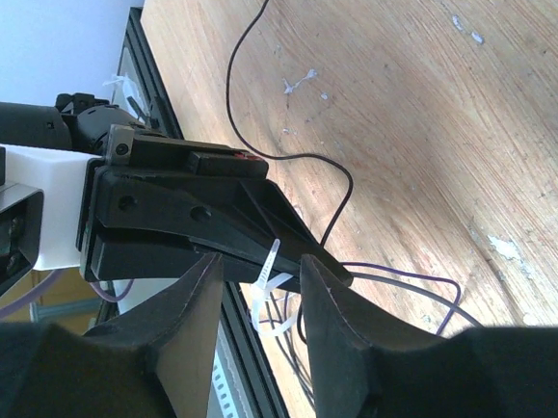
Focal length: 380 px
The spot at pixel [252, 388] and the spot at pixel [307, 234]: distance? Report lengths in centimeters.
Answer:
roughly 25.0 centimeters
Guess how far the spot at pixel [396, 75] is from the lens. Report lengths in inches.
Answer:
roughly 9.1 inches
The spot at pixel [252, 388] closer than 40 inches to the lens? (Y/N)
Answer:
Y
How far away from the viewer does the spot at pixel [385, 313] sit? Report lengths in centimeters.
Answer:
roughly 8.9 centimeters
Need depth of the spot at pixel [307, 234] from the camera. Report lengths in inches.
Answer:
roughly 8.2 inches
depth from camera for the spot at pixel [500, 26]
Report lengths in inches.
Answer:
roughly 7.2 inches
